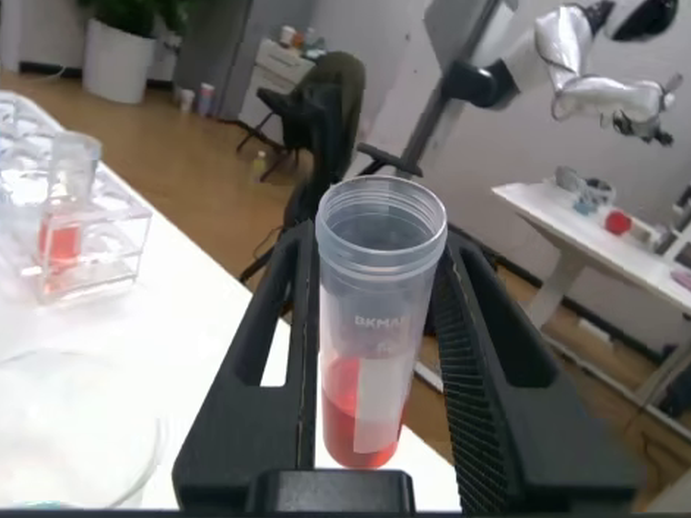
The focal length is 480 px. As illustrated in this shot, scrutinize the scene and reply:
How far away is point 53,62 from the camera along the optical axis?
2757 millimetres

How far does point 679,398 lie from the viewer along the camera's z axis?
215.6 centimetres

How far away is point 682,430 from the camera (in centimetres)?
212.7

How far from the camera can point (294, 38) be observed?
10.398 feet

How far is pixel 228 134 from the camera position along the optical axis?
3.12 metres

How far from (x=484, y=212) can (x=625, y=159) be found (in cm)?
83.7

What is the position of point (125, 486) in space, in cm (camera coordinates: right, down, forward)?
(-8.2, 8.4, 17.3)

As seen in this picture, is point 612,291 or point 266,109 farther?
point 266,109

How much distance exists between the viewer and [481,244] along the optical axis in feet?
10.39

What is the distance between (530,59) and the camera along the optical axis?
166.7 centimetres

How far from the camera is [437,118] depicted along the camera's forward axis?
73.71 inches

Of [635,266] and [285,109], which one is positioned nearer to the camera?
[635,266]

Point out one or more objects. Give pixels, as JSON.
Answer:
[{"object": "red tube", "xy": [376, 333]}]

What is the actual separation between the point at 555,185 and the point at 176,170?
175.3 cm

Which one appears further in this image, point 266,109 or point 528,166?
point 266,109

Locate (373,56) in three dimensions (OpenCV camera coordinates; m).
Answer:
(0.194, -1.418, 3.349)

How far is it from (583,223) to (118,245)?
1442mm
